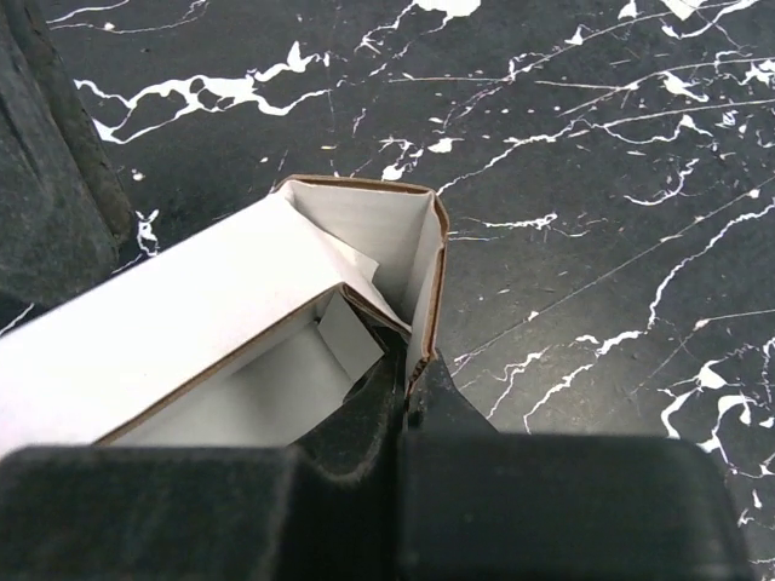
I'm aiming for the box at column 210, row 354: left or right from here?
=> Pretty sure it's left.
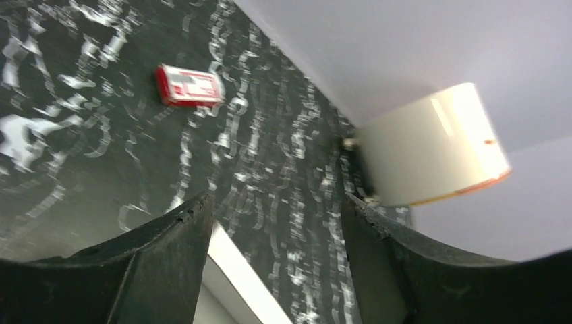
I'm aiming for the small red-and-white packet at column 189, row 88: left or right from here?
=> Pretty sure it's left.
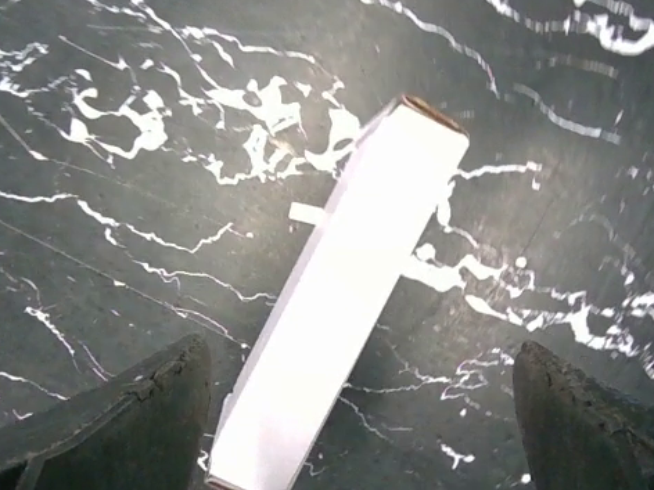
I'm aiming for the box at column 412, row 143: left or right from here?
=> Pretty sure it's right.
